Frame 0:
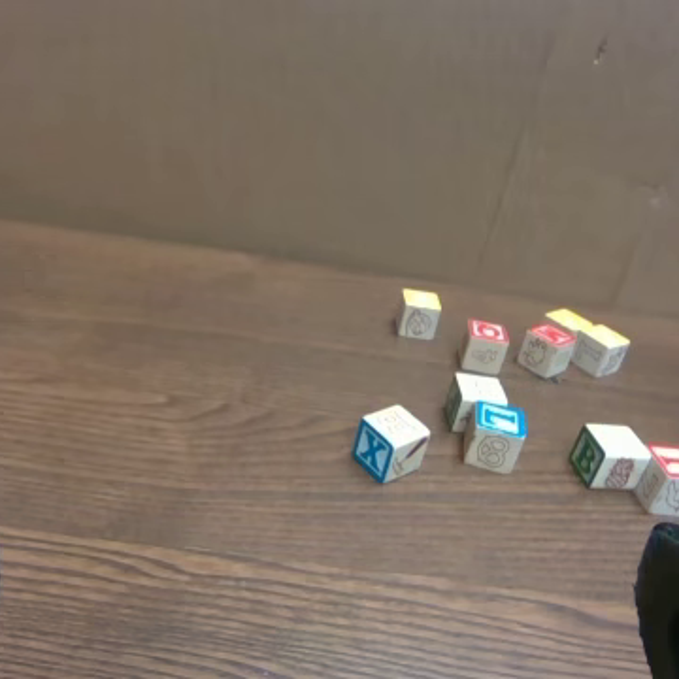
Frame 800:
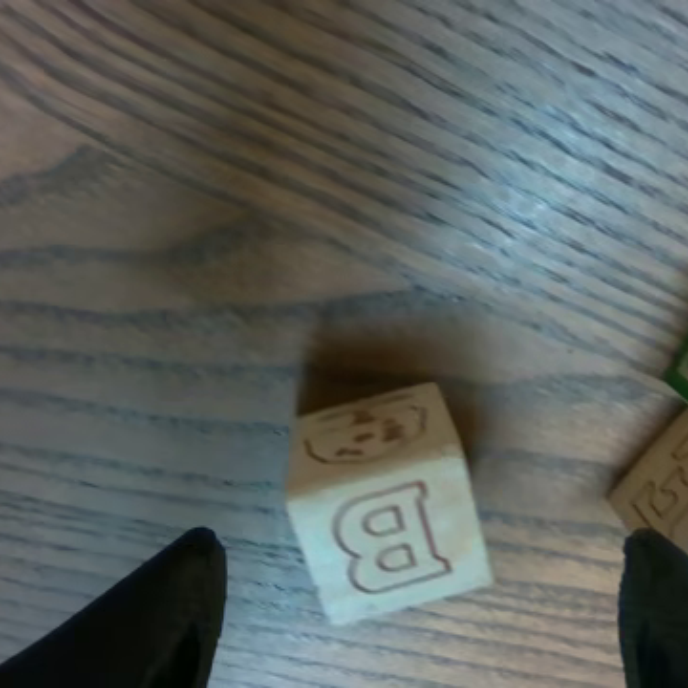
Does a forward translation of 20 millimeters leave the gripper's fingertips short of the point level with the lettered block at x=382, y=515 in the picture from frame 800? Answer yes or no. No.
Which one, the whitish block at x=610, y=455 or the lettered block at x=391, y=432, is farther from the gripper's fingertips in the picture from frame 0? The whitish block.
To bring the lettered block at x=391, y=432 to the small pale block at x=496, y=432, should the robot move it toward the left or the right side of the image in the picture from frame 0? Right.
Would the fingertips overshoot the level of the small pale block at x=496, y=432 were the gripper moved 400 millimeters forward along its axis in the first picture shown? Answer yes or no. Yes.
